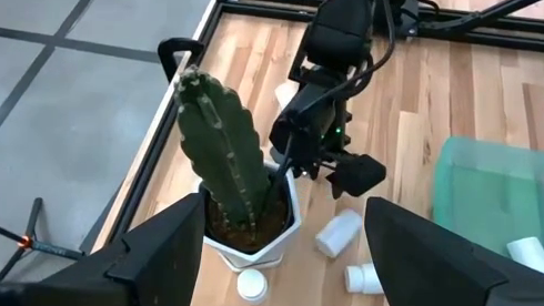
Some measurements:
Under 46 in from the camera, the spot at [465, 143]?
Yep.
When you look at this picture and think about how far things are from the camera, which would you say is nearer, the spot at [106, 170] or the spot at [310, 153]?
The spot at [310, 153].
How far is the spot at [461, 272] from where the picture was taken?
2.7 in.
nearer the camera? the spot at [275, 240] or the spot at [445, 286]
The spot at [445, 286].
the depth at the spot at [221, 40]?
31.0 in.
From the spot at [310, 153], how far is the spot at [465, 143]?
11.3 in.
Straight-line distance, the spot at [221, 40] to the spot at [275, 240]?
20.4 in.
